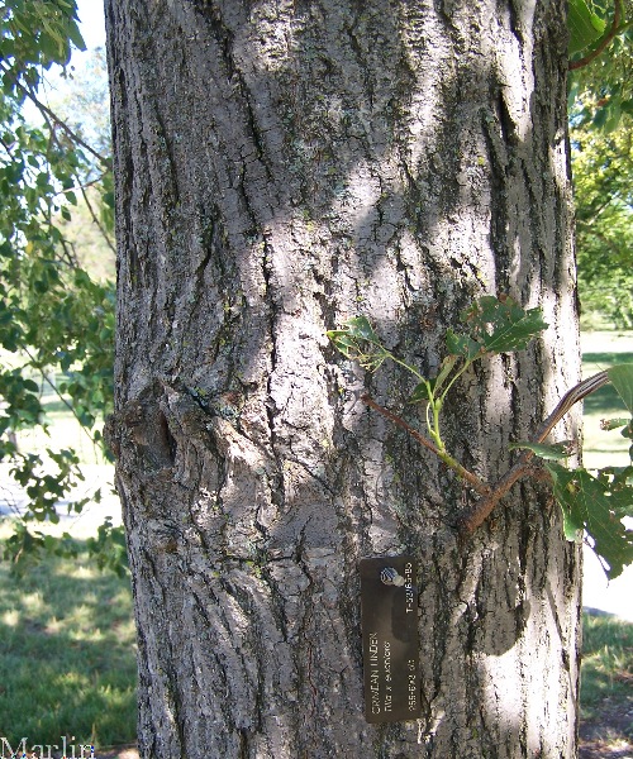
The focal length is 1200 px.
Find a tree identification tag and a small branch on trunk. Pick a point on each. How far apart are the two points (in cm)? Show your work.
Tree identification tag: at (390, 639), depth ≈ 65.7 cm
Small branch on trunk: at (527, 456), depth ≈ 64.5 cm
Offset across the image ≈ 12.5 cm
Depth offset = 65.7 − 64.5 = 1.2 cm
Straight-line distance = √(offset across the image² + depth offset²) = √(12.5² + 1.2²) = 12.6 cm
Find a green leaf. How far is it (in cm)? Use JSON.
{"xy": [503, 324], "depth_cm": 63.9}
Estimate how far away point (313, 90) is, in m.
0.66
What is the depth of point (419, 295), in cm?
66.3
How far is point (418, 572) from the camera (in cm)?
66.0
